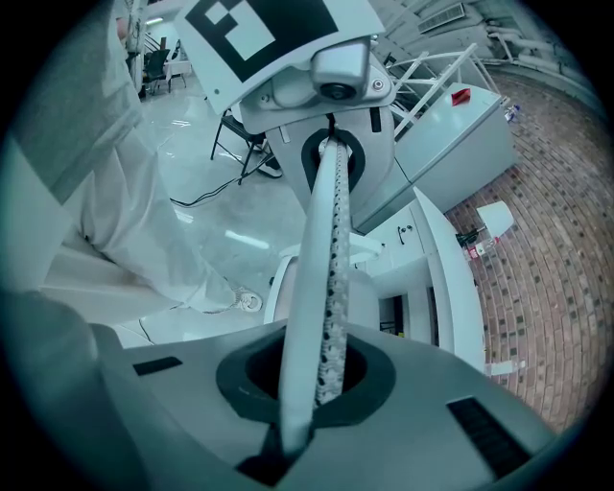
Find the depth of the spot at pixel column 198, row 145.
105.6 cm

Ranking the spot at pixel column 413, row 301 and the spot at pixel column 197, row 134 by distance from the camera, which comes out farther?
the spot at pixel column 197, row 134

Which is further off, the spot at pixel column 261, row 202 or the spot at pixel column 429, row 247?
the spot at pixel column 261, row 202

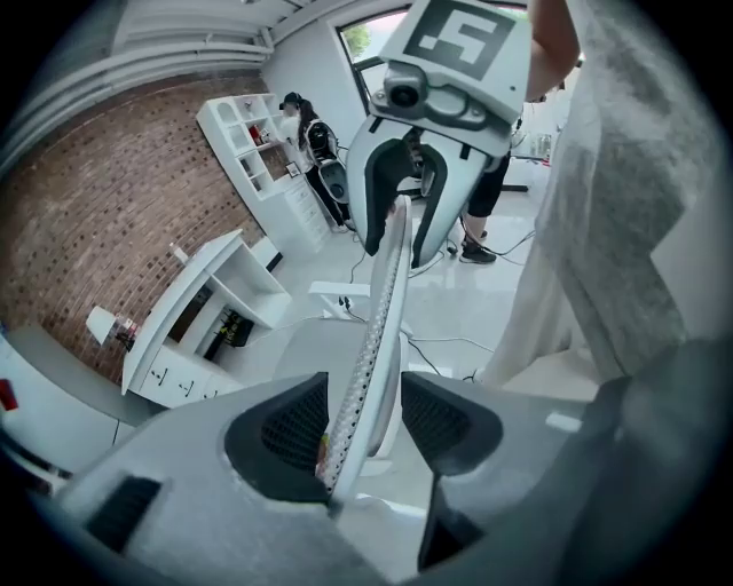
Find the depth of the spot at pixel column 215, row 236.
136.8 cm

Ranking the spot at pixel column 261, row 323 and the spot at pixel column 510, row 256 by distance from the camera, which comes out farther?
the spot at pixel column 261, row 323

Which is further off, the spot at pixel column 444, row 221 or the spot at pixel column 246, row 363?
the spot at pixel column 246, row 363

